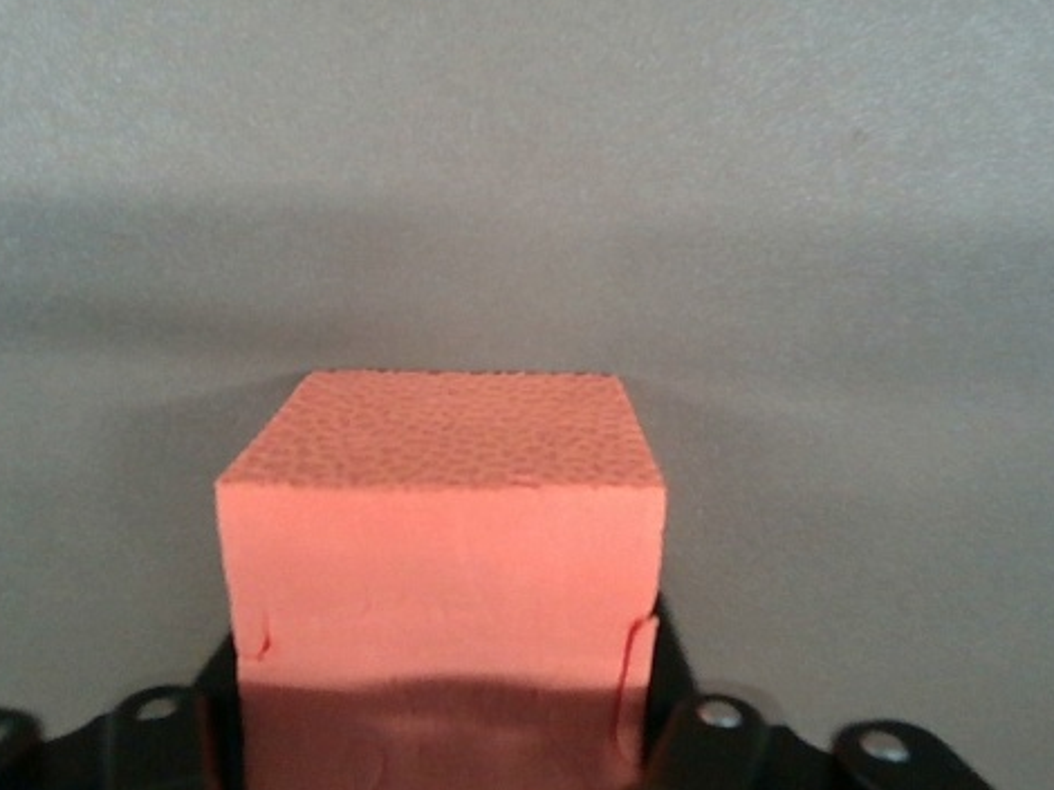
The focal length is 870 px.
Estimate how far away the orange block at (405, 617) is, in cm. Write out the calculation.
True size: about 5.7 cm
Opposite edges: (232, 617), (651, 617)
Size in the image = 651 - 232 = 419 px
Depth = focal length * true size / size in the image = 870 * 5.7 / 419 = 11.8 cm
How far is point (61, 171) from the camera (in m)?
0.159
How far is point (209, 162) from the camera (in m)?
0.158
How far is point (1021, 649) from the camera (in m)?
0.173
